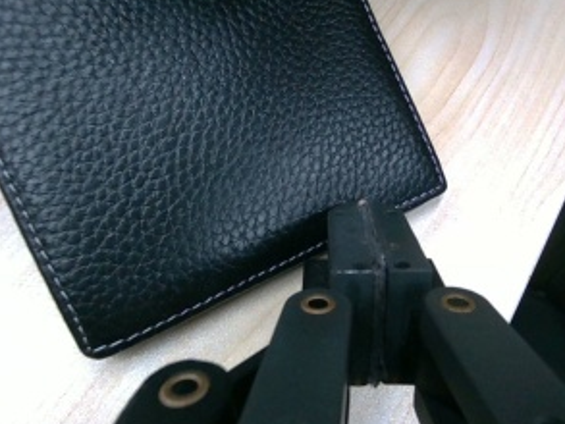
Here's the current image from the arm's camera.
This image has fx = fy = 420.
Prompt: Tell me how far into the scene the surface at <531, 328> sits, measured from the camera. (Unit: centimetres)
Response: It's 20.6 centimetres away.

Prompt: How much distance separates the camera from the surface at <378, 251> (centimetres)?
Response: The depth is 7.5 centimetres.

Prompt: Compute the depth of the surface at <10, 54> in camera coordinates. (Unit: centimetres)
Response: That's 9.9 centimetres.

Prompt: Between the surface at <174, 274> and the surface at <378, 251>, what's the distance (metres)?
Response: I'd say 0.049 metres.

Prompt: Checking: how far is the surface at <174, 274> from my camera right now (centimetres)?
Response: Maybe 10.0 centimetres.

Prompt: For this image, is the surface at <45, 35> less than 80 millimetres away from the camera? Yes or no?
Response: no

